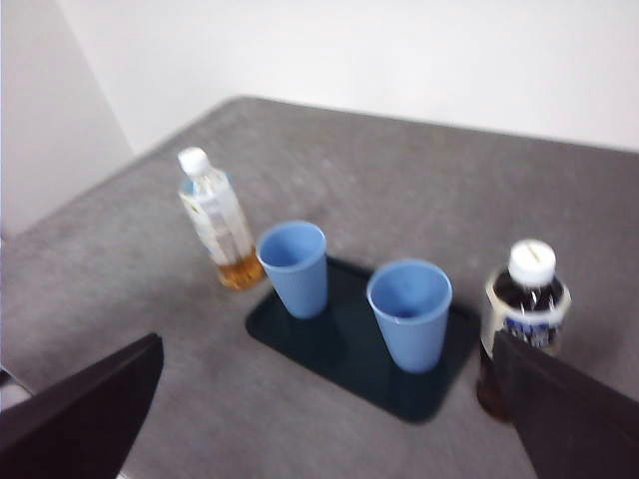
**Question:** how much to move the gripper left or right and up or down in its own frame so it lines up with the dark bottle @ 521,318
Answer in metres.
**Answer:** 0.146 right, 0.108 down

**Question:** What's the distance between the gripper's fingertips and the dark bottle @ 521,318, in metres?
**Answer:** 0.264

